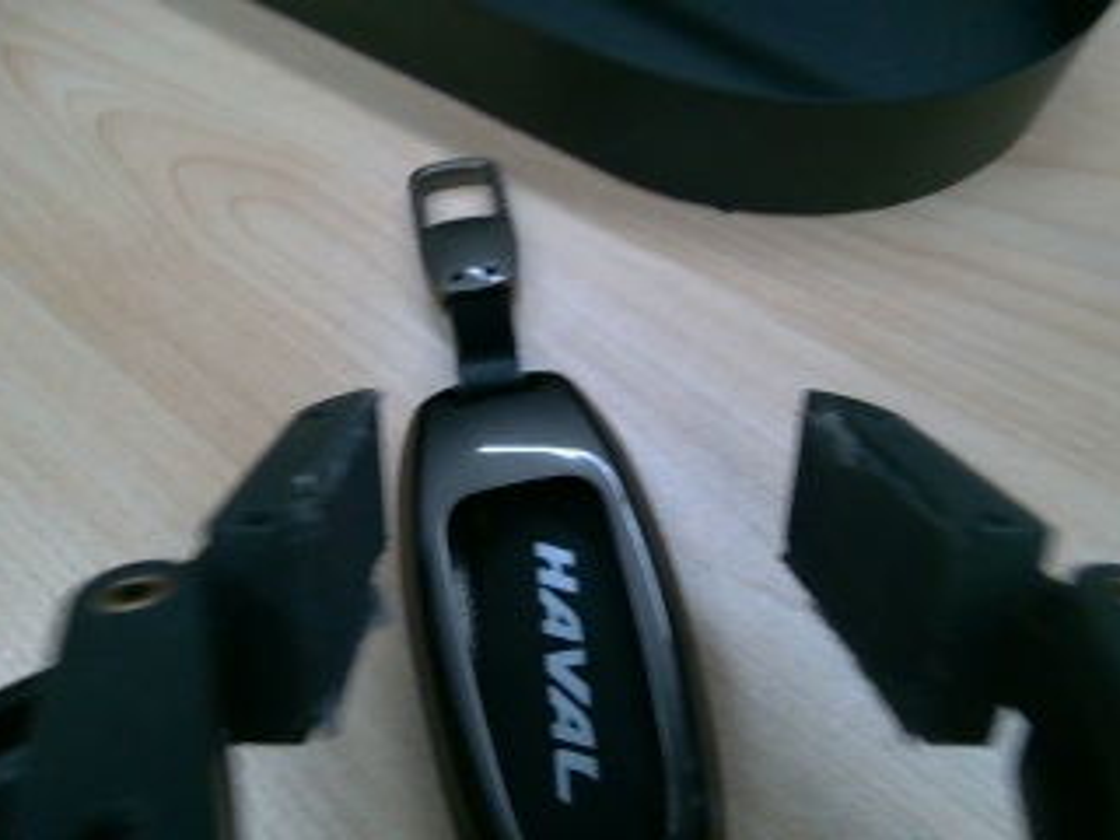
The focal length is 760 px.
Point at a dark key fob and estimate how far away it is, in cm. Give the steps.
Position in the image: (547, 621)
Opposite edges: (405, 536), (634, 487)
Span in pixels = sqrt((634 - 405)^2 + (536 - 487)^2) = 234 px
Real span: about 3.6 cm
Distance = focal length * real span / span in pixels = 760 * 3.6 / 234 = 11.7 cm
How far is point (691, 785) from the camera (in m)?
0.103
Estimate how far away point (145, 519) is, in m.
0.137
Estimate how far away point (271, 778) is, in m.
0.115
